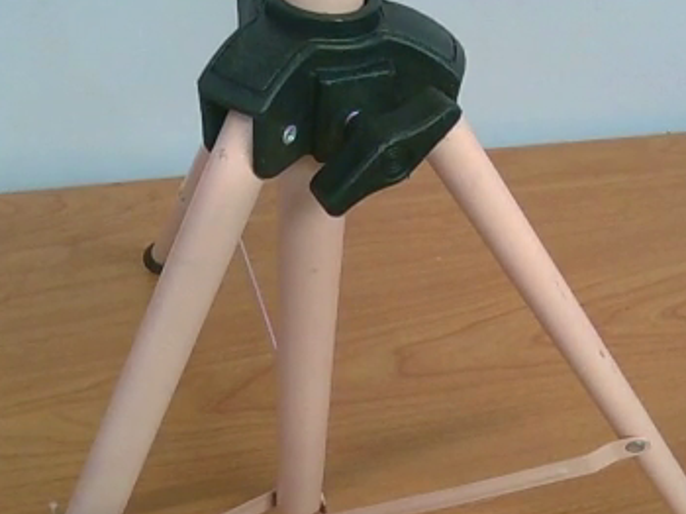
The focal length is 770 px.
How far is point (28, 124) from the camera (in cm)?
49.7
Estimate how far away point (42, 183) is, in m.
0.532
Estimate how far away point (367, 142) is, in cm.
16.0
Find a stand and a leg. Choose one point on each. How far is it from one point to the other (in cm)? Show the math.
Stand: at (328, 97), depth ≈ 15.9 cm
Leg: at (310, 234), depth ≈ 20.9 cm
Gap in the image plane ≈ 2.2 cm
Depth gap = 20.9 − 15.9 = 5.0 cm
Straight-line distance = √(gap in the image plane² + depth gap²) = √(2.2² + 5.0²) = 5.5 cm
